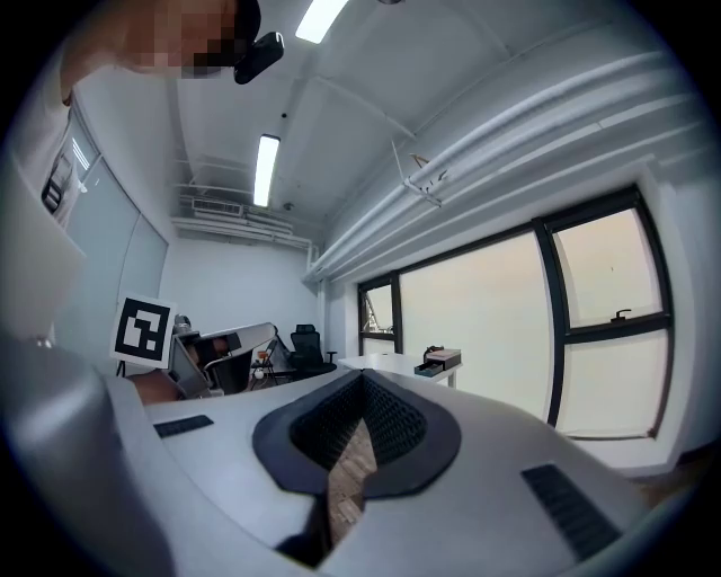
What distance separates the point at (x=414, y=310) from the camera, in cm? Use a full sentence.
The point at (x=414, y=310) appears at a camera distance of 203.9 centimetres.
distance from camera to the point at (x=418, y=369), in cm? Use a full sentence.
The point at (x=418, y=369) appears at a camera distance of 101.4 centimetres.
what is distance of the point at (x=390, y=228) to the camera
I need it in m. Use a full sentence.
From the viewpoint of this photo, the point at (x=390, y=228) is 1.600 metres away.
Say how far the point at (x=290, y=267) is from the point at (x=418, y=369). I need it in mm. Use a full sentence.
The direct distance between the point at (x=290, y=267) and the point at (x=418, y=369) works out to 3256 millimetres.
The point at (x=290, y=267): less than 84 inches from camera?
No
